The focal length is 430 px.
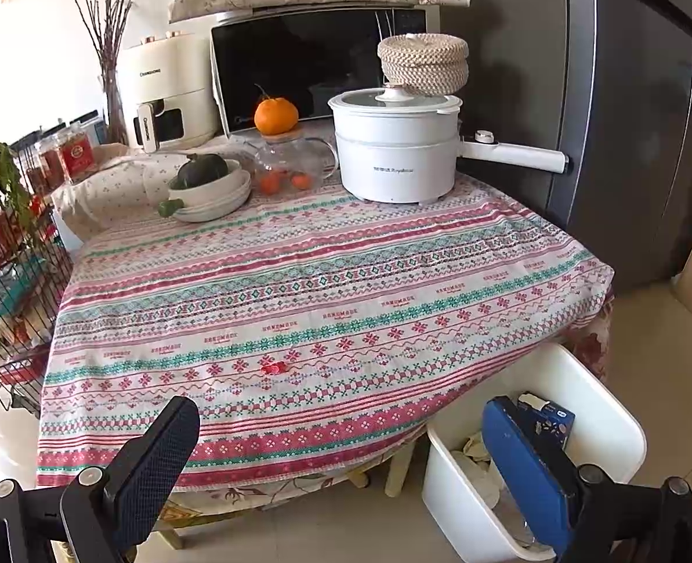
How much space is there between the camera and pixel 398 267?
49.3 centimetres

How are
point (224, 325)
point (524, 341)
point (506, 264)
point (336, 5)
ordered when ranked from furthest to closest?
point (336, 5), point (506, 264), point (224, 325), point (524, 341)

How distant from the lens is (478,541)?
33.8 centimetres

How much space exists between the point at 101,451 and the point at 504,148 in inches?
29.14

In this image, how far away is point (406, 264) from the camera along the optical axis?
49.7 cm

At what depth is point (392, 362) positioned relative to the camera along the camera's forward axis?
365 mm

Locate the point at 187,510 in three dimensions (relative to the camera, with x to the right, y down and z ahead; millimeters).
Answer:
(-160, 227, 283)

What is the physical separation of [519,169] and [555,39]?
0.324 m

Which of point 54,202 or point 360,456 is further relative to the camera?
point 54,202

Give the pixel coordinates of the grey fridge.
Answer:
(644, 112)

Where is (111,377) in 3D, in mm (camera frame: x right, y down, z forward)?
(-281, 111, 354)

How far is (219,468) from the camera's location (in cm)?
28.3

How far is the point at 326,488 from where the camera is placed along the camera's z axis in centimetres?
54.4

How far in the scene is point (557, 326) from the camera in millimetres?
377

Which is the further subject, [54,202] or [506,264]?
[54,202]

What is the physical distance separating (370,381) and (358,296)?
132 millimetres

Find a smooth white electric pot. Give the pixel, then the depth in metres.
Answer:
(391, 153), 0.553 metres

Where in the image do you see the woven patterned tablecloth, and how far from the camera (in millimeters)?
[296, 287], 475 millimeters

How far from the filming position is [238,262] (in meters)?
0.531

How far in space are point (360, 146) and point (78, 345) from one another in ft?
1.731
